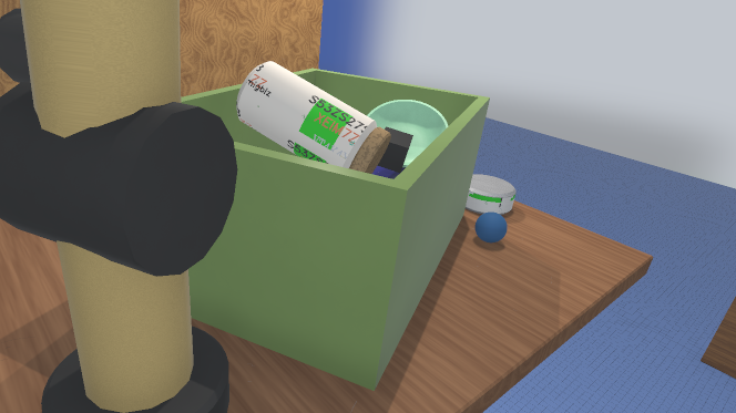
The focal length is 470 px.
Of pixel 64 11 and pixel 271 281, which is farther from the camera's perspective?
pixel 271 281

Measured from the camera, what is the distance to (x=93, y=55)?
0.195 metres

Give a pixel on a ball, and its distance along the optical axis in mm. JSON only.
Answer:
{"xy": [491, 227], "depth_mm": 599}

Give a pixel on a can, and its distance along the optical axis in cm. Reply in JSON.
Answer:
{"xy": [490, 195], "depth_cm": 68.8}

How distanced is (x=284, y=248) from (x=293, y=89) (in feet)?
0.548

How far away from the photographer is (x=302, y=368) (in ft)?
1.235

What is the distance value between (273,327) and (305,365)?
0.134ft

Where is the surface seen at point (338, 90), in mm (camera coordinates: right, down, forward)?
(-44, -168, 682)

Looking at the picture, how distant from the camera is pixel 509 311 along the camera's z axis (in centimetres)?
48.6

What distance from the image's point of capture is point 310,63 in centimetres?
104.5

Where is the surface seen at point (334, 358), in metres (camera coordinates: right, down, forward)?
(-0.027, 0.120, 0.368)

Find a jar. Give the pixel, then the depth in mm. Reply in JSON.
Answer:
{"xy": [309, 120], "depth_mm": 429}

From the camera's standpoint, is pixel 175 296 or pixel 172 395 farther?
pixel 172 395

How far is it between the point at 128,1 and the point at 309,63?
0.879 meters

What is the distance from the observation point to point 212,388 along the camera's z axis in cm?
30.2

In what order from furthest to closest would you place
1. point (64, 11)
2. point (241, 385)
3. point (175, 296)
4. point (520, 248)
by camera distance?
1. point (520, 248)
2. point (241, 385)
3. point (175, 296)
4. point (64, 11)

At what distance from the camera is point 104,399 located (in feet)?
0.894

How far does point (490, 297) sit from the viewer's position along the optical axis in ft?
1.658

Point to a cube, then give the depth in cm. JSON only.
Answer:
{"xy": [396, 151], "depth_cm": 51.2}

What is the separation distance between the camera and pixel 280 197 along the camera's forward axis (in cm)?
33.2

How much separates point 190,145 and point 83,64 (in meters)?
0.056
